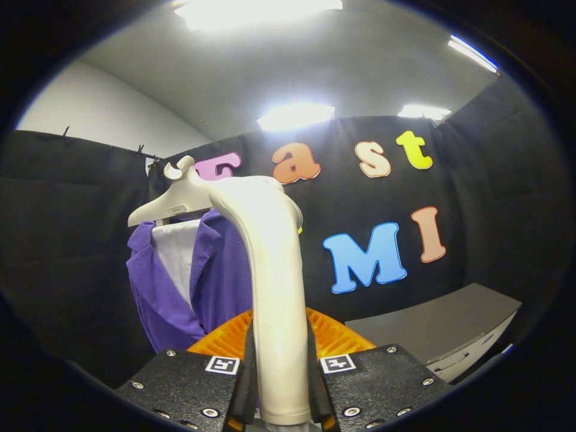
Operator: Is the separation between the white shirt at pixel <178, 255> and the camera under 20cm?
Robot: no
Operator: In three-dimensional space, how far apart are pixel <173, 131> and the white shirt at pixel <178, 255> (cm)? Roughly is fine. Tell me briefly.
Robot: Approximately 217cm.
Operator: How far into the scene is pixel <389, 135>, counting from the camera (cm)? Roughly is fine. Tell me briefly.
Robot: Looks like 89cm.
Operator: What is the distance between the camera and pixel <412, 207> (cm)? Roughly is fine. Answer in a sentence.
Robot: It's about 81cm away.
